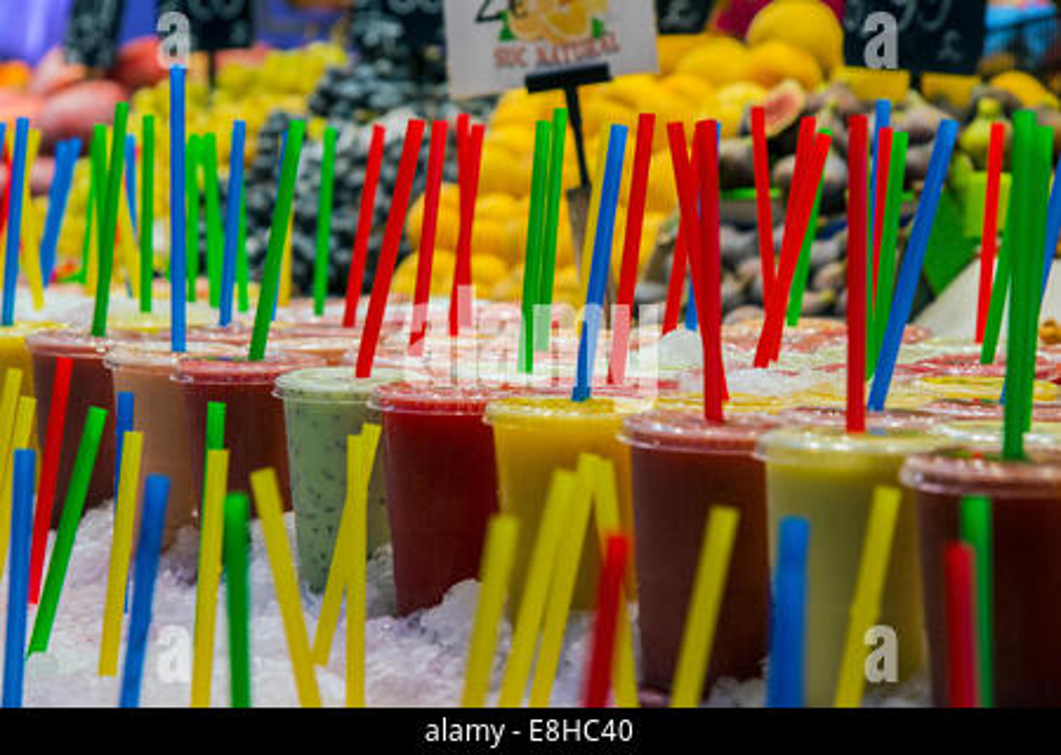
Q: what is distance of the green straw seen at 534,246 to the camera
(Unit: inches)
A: 41.2 inches
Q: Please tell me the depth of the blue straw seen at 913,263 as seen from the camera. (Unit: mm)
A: 937 millimetres
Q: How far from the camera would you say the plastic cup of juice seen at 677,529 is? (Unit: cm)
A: 87.4 centimetres
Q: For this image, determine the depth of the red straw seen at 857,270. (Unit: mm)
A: 841 millimetres
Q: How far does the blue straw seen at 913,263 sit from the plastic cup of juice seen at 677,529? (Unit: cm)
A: 16.8 centimetres
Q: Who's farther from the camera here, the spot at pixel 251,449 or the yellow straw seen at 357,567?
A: The spot at pixel 251,449
